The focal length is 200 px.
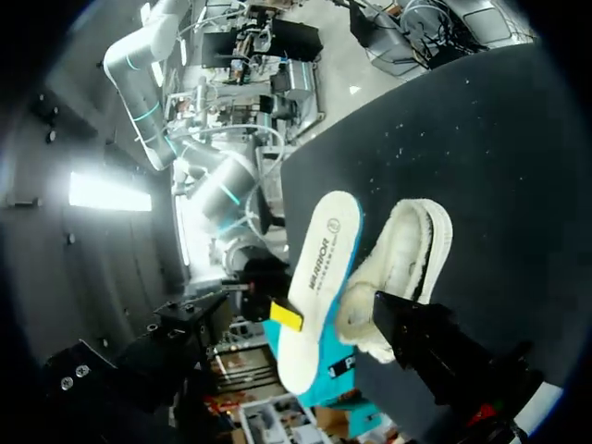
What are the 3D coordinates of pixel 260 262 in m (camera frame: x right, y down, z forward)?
(-0.059, 0.050, 0.274)

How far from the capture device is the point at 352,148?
1.086 ft

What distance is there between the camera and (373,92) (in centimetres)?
104.6

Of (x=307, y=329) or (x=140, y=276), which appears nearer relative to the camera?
(x=307, y=329)

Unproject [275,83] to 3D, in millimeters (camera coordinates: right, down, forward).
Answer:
(-258, -1420, 1542)

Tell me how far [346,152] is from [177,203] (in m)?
5.26

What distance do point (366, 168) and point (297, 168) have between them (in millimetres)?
308

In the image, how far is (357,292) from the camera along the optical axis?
22.6 centimetres

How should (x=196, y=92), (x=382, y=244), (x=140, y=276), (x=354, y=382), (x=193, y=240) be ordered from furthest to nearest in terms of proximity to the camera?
1. (x=193, y=240)
2. (x=140, y=276)
3. (x=196, y=92)
4. (x=354, y=382)
5. (x=382, y=244)

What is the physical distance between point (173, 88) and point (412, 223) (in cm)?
594.4

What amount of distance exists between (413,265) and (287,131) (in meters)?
2.55

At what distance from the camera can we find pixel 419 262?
0.17 m

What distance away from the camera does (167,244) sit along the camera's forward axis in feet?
13.80

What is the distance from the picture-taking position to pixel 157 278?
3.92m

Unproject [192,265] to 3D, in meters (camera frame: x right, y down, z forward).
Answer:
(-2.976, 1.033, 4.717)

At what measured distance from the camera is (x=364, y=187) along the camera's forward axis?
0.32m

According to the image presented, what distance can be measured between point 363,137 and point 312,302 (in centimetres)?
27.4

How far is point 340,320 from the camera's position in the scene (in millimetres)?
217

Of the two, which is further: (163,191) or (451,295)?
(163,191)

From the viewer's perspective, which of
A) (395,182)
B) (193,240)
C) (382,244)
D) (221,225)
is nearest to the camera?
(382,244)

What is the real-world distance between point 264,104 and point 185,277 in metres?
4.70

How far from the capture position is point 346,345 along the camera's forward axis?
39.5cm

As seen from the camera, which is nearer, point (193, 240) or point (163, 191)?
point (163, 191)
